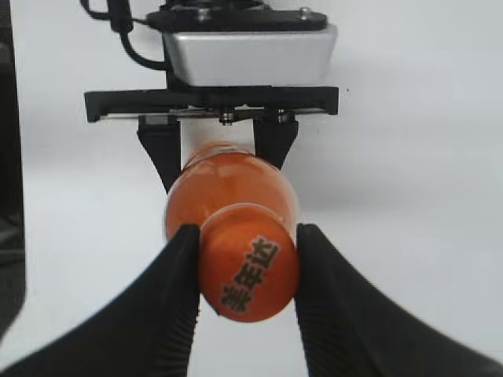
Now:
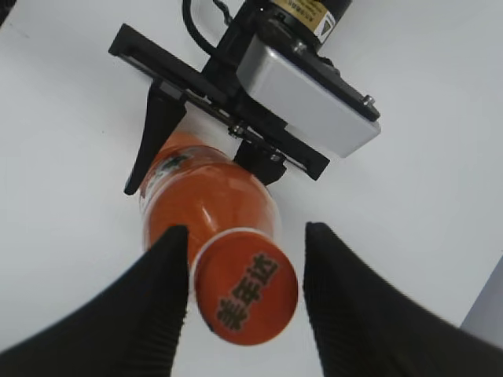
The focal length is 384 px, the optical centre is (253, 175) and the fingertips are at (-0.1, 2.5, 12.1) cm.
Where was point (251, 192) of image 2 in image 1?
[245, 172]
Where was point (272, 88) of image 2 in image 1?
[205, 65]
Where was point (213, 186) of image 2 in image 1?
[206, 180]
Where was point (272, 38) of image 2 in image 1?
[174, 23]
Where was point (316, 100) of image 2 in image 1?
[250, 49]
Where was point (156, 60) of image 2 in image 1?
[131, 104]
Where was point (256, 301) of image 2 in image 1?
[259, 285]
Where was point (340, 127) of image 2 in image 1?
[293, 57]
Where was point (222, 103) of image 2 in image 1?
[199, 103]
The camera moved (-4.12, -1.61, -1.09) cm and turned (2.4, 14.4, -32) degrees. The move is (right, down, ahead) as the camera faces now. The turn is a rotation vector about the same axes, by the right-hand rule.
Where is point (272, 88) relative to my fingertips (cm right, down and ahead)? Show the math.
In image 1: (205, 65)
Lens distortion: small
Corrected for the turn = (205, 65) rotated by (-2.4, -14.4, 32) degrees = (174, 41)
Shift in x = 174 - 272 = -98 px
Pixels from centre = 174 - 253 = -79 px
Depth = (focal length × move right - pixels from centre × move ahead) / shift = (384 × (-4.12) - (-79) × (-1.09)) / (-98) = (-1582.08 - 86.11) / (-98) = -1668.19 / (-98) = 17.0 cm
Right of the camera = (x - centre x) × depth / focal length = (272 - 253) × 17.0 / 384 = 0.8 cm
Down from the camera = (y - centre y) × depth / focal length = (88 - 175) × 17.0 / 384 = -3.9 cm
From the fingertips = (right, down, depth) - fingertips = (0.8, -3.9, 17.0) - (-0.1, 2.5, 12.1) = (0.9, -6.4, 4.9) cm
Would closing now pinch that exact spot? no
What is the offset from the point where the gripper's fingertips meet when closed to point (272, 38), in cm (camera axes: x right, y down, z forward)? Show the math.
In image 1: (174, 23)
Lens distortion: small
Corrected for the turn = (174, 23) rotated by (-2.4, -14.4, 32) degrees = (169, -13)
Shift in x = 169 - 272 = -103 px
Pixels from centre = 169 - 253 = -84 px
Depth = (focal length × move right - pixels from centre × move ahead) / shift = (384 × (-4.12) - (-84) × (-1.09)) / (-103) = (-1582.08 - 91.56) / (-103) = -1673.64 / (-103) = 16.2 cm
Right of the camera = (x - centre x) × depth / focal length = (272 - 253) × 16.2 / 384 = 0.8 cm
Down from the camera = (y - centre y) × depth / focal length = (38 - 175) × 16.2 / 384 = -5.8 cm
From the fingertips = (right, down, depth) - fingertips = (0.8, -5.8, 16.2) - (-0.1, 2.5, 12.1) = (0.9, -8.3, 4.1) cm
Would closing now pinch that exact spot? no
